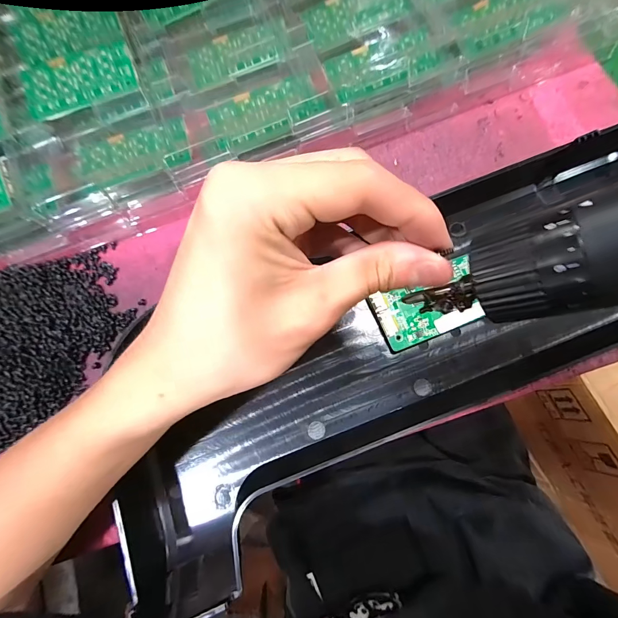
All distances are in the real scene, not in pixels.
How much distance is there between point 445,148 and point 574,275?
0.787ft

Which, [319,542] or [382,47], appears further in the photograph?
[319,542]

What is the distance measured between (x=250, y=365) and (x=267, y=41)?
32.3cm

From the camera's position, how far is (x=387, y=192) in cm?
10.8

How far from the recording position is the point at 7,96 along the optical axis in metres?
0.29

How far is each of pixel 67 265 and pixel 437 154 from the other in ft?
1.08

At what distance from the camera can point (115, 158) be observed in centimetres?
28.3

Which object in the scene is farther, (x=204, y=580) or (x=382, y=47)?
(x=382, y=47)

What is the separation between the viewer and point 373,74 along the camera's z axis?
0.29 metres

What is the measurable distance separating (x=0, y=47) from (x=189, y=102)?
0.19 meters

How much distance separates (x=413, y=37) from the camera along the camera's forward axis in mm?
289

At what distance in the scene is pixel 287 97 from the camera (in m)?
0.29

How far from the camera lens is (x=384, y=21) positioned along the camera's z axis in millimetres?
302

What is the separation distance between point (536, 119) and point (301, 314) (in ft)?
1.02

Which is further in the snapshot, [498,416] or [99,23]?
[498,416]

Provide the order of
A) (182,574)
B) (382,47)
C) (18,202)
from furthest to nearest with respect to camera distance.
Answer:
(382,47) → (18,202) → (182,574)

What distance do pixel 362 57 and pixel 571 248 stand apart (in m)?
0.28

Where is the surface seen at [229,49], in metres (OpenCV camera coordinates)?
(-0.073, -0.239, 0.310)

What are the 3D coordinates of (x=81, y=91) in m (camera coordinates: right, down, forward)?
(-0.193, -0.184, 0.285)

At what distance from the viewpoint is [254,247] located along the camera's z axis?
105mm

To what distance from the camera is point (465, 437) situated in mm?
394

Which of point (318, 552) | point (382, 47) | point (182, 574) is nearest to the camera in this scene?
point (182, 574)

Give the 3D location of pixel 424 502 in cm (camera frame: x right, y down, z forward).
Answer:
(12.0, 20.1, 35.1)
